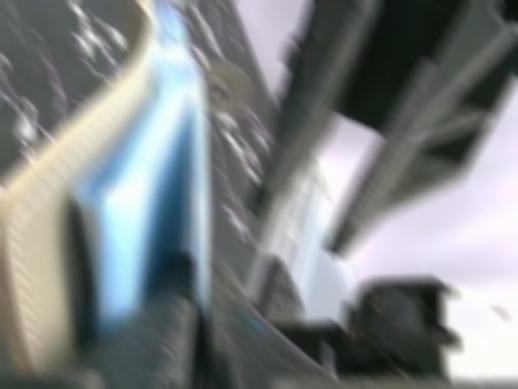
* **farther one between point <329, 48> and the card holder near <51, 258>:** point <329, 48>
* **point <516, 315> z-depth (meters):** 0.406
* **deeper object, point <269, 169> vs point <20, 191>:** point <269, 169>
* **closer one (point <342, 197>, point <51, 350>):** point <51, 350>
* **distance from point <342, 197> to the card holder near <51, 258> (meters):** 0.671
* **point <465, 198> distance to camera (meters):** 0.695
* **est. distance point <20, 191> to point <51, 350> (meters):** 0.027
